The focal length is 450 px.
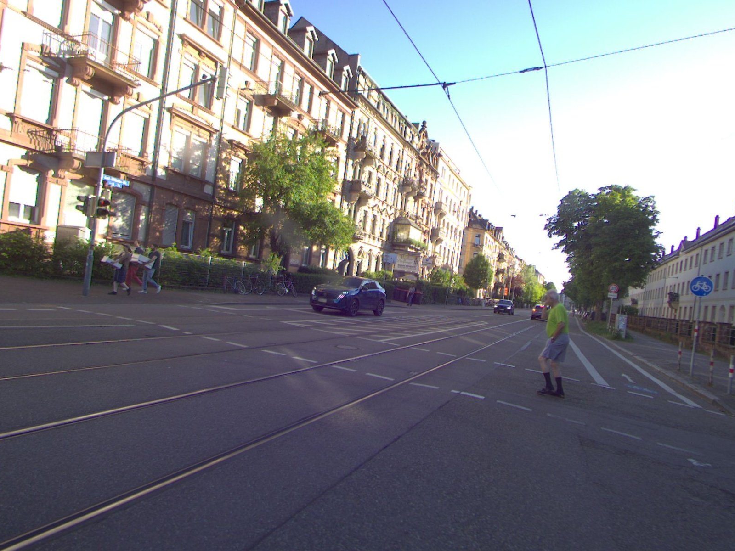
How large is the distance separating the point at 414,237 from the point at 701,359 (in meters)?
34.2

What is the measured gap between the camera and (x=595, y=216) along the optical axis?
38.7 metres

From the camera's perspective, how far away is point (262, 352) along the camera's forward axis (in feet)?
28.6

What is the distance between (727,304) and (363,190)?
3360 cm

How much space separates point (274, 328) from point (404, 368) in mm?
4969

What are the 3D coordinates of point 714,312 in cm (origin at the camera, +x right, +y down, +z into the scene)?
(3365, 342, 4235)

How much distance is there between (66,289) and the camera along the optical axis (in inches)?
610

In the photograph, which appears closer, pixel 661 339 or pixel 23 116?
pixel 23 116

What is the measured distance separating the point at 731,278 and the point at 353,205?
3390cm

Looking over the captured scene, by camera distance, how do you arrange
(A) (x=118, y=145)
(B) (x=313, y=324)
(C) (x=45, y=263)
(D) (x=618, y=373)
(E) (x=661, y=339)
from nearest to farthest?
(D) (x=618, y=373), (B) (x=313, y=324), (C) (x=45, y=263), (A) (x=118, y=145), (E) (x=661, y=339)

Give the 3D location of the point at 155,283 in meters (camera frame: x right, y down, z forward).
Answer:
(-7.57, 0.29, 16.57)

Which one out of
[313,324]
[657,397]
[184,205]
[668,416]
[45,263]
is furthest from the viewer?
[184,205]

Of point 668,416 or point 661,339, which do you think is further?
point 661,339

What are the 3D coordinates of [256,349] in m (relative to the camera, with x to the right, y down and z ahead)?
(-2.16, 1.40, 8.92)

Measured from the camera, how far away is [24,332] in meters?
7.59

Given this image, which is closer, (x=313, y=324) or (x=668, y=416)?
(x=668, y=416)

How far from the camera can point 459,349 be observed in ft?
43.1

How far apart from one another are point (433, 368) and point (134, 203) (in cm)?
1866

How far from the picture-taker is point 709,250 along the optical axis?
151 feet

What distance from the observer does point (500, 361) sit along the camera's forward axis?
11.6 meters

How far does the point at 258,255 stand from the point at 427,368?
922 inches

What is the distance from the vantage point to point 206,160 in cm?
2548

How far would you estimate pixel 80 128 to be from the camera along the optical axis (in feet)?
64.5
